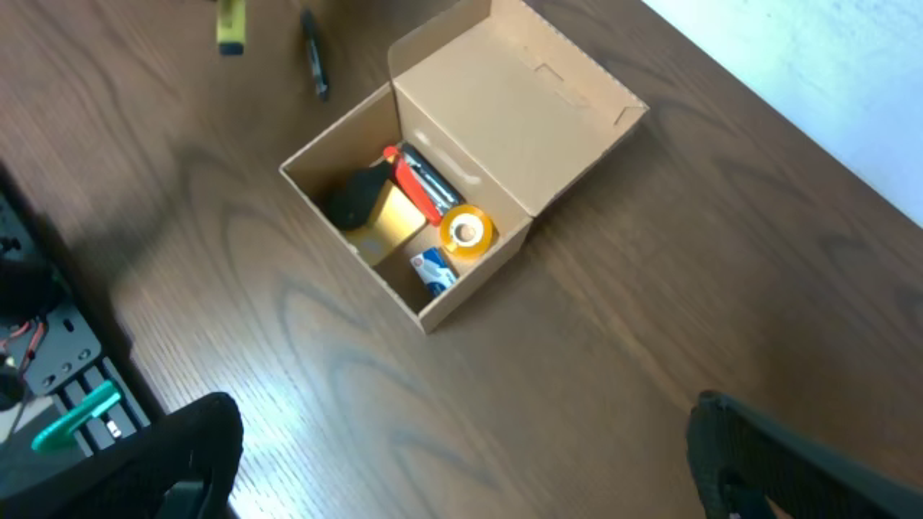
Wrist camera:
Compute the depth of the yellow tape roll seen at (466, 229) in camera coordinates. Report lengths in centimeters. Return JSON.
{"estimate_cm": 50.2}
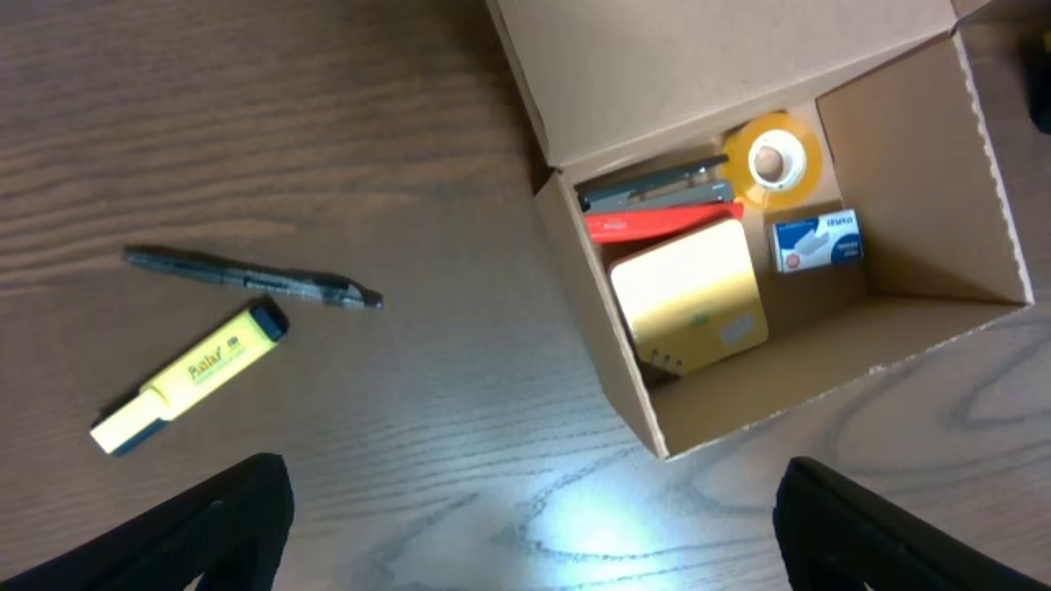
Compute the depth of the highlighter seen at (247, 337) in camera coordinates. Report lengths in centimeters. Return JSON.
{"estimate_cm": 29.5}
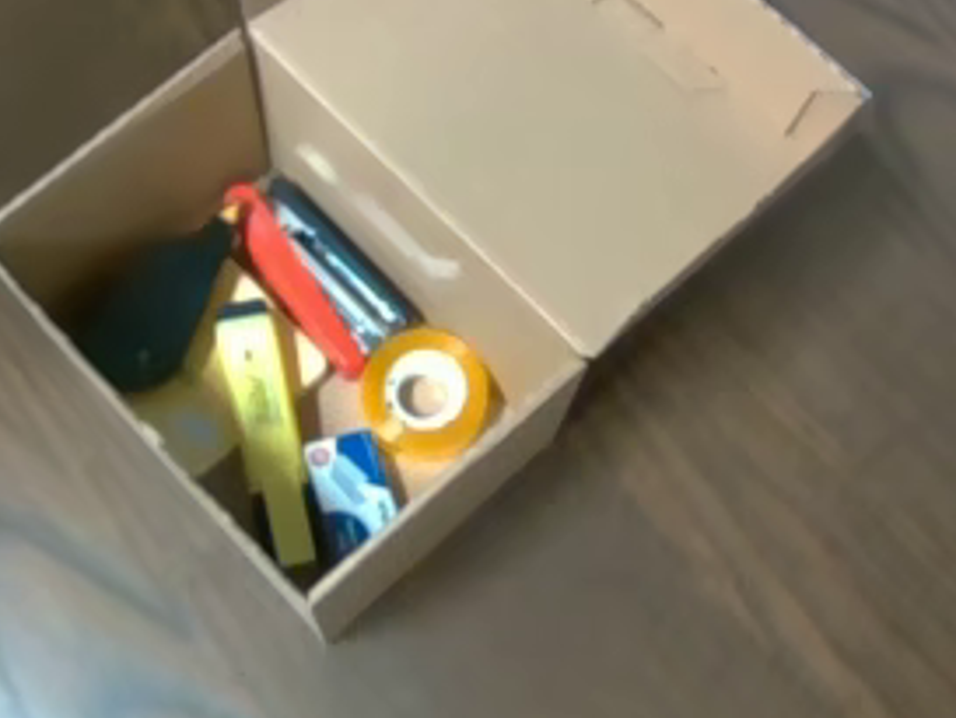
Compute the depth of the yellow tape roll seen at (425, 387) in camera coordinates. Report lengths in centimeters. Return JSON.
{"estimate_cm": 50.2}
